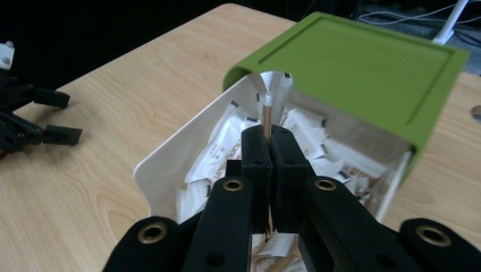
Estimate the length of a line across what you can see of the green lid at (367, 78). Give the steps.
Actual size ~ 13.5 cm
Endpoints: (270, 42), (441, 106)
Apparent size = sqrt((441 - 270)**2 + (106 - 42)**2) = 183 px
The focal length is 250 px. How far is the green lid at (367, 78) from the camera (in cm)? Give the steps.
Depth = focal length * actual size / apparent size = 250 * 13.5 / 183 = 18.4 cm
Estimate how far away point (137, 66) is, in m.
0.438
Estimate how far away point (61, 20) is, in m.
0.608
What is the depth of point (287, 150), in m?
0.088
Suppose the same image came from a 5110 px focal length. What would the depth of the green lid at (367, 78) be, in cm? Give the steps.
Depth = focal length * actual size / apparent size = 5110 * 13.5 / 183 = 377.0 cm
